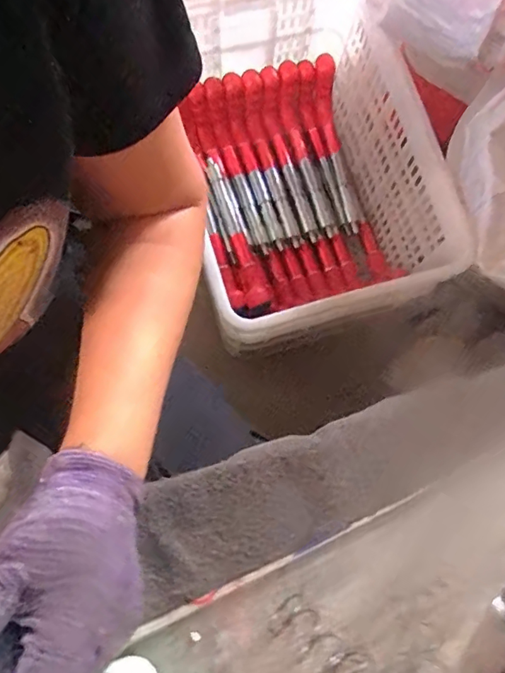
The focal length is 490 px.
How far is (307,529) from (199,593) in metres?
0.072

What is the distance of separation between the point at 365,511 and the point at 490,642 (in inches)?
3.99

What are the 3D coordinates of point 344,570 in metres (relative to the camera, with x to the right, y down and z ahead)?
(0.054, 0.138, 0.292)

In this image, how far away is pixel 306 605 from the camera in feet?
0.941

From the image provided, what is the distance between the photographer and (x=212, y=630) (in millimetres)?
287

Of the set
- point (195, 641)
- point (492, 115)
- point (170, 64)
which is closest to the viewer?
point (170, 64)

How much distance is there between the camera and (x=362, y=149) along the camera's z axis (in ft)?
2.912

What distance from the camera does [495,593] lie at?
0.293 metres

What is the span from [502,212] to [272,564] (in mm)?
491

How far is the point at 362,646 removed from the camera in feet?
0.930

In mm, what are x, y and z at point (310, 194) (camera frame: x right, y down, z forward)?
(112, -274, 926)

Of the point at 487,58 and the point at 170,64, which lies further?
the point at 487,58

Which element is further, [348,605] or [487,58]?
[487,58]

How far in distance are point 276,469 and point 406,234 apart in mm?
618

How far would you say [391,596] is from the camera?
0.290m

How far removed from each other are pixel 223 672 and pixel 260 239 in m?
0.703

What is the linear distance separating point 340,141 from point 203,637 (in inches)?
35.26

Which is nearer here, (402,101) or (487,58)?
(487,58)

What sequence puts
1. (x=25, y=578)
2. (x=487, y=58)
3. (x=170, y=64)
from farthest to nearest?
(x=487, y=58) → (x=170, y=64) → (x=25, y=578)

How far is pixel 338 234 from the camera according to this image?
35.68 inches

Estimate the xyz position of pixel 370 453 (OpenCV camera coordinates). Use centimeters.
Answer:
(7.3, 7.3, 30.4)

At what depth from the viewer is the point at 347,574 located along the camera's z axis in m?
0.292

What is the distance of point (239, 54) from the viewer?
0.861m
